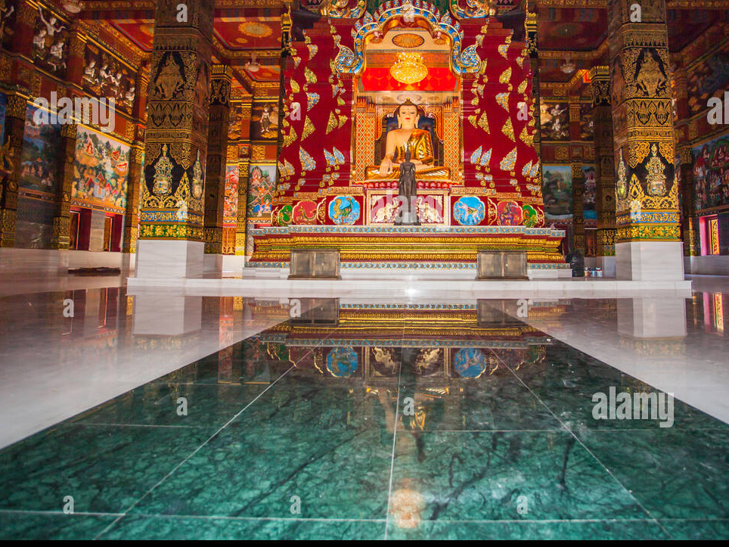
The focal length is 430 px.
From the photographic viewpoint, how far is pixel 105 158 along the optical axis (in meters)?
17.4

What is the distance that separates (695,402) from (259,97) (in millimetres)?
22131

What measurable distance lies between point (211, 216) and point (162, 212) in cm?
846

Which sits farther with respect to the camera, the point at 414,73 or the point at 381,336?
the point at 414,73

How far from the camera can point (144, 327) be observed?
370 cm

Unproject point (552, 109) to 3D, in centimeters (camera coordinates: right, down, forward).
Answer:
(906, -790, 1954)

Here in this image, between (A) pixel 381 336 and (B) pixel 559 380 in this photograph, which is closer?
(B) pixel 559 380

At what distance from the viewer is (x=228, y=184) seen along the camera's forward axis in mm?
21156

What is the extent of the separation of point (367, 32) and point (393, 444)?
1339 centimetres

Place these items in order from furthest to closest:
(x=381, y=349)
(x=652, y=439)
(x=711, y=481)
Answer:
1. (x=381, y=349)
2. (x=652, y=439)
3. (x=711, y=481)

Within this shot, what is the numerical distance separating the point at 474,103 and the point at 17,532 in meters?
12.9

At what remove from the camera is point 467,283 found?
739 cm

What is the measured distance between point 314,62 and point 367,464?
525 inches

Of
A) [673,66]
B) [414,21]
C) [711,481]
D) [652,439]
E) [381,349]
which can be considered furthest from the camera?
[673,66]

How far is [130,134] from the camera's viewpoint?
18429 millimetres

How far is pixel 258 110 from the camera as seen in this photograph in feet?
69.2

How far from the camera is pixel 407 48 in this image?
12.5 m

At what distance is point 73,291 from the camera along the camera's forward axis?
765 cm

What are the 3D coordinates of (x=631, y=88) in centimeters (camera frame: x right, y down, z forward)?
(507, -351, 754)

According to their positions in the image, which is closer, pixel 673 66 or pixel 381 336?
pixel 381 336

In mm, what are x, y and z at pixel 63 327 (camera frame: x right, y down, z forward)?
(-2328, 408, 3698)

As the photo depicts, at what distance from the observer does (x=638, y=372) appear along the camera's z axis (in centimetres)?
203

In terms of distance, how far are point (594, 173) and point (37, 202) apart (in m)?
21.5
